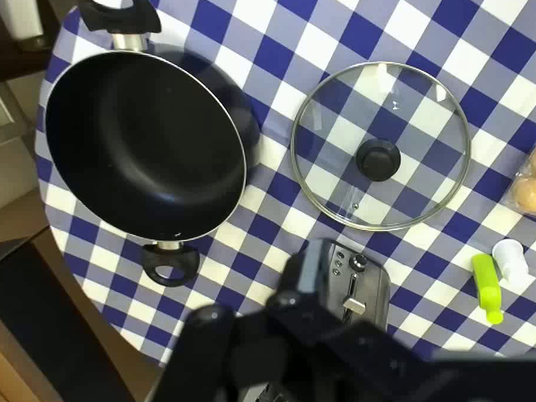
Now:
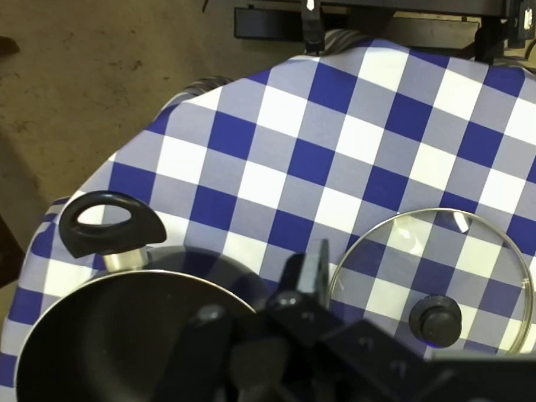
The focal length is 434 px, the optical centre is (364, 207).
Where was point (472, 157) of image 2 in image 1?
[445, 23]
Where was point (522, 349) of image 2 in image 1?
[450, 206]
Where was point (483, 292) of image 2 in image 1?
[428, 150]
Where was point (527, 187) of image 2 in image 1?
[489, 64]
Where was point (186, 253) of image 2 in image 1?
[184, 54]
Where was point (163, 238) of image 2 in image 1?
[159, 30]
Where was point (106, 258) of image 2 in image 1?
[114, 36]
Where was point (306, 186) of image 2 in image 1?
[292, 18]
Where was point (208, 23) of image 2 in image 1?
out of view
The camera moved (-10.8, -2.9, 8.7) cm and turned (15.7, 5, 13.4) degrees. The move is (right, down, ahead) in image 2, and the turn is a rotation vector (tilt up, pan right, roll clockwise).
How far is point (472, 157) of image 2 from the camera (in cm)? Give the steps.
Same point in image 1: (445, 23)
Lens distortion: small
With the camera's turn undone = (445, 23) rotated by (-15.7, -5, -13.4) degrees = (374, 144)
Disparity in x = 374 - 472 = -98 px
Pixels from centre = 374 - 364 = 10 px
Depth = (focal length * move right - pixels from centre * move ahead) / disparity = (434 * (-10.8) - 10 * 8.7) / (-98) = (-4687.2 - 87) / (-98) = -4774.2 / (-98) = 48.7 cm
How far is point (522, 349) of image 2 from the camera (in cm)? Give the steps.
Same point in image 1: (450, 206)
Lens distortion: small
With the camera's turn undone = (450, 206) rotated by (-15.7, -5, -13.4) degrees = (425, 310)
Disparity in x = 425 - 522 = -97 px
Pixels from centre = 425 - 364 = 61 px
Depth = (focal length * move right - pixels from centre * move ahead) / disparity = (434 * (-10.8) - 61 * 8.7) / (-97) = (-4687.2 - 530.7) / (-97) = -5217.9 / (-97) = 53.8 cm
